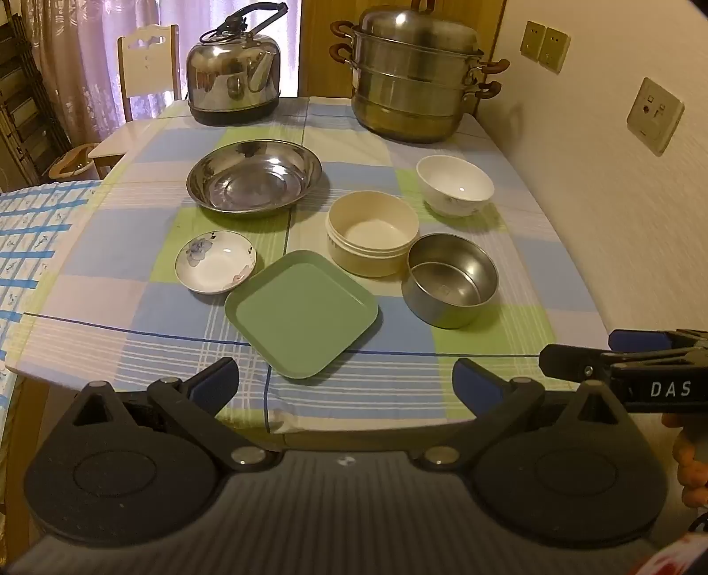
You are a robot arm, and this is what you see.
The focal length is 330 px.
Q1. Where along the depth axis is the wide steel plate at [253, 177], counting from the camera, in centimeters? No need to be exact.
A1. Roughly 51 cm.

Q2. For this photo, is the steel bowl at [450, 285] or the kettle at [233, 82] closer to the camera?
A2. The steel bowl.

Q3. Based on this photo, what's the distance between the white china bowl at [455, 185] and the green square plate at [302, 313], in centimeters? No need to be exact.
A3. Roughly 32 cm.

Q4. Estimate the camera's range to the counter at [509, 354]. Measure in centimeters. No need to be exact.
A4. Roughly 34 cm.

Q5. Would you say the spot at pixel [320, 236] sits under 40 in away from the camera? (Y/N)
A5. Y.

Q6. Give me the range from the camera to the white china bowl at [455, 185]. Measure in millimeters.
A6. Roughly 494 mm.

